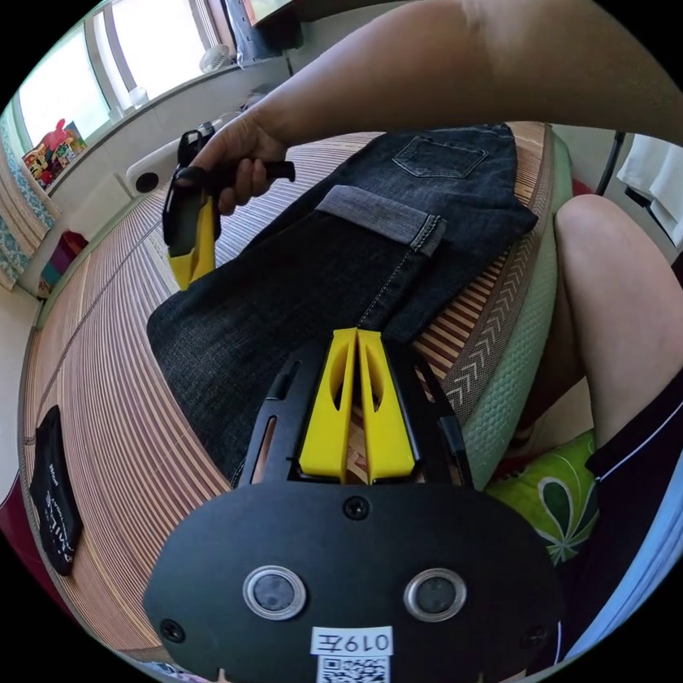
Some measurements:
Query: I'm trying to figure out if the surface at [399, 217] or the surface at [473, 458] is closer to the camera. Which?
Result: surface at [473, 458]
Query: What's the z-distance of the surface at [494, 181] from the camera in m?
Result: 0.296
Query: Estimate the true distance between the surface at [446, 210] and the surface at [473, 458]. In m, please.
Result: 0.348
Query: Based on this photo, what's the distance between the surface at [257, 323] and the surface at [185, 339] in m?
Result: 0.101
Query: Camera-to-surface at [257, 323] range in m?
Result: 0.253
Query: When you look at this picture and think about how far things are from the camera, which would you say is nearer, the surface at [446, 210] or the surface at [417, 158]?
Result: surface at [446, 210]
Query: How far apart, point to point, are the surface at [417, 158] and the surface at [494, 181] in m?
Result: 0.176
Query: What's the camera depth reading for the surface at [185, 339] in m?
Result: 0.250
